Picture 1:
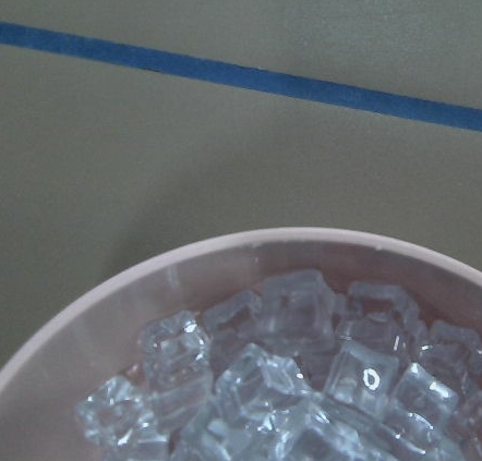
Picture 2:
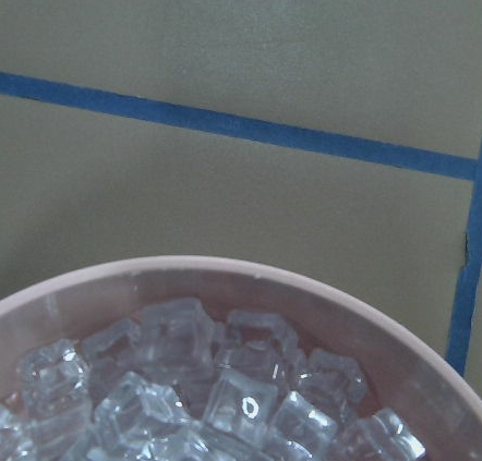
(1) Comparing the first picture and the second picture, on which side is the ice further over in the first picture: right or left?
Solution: right
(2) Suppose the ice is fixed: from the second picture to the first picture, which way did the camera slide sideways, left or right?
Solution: left
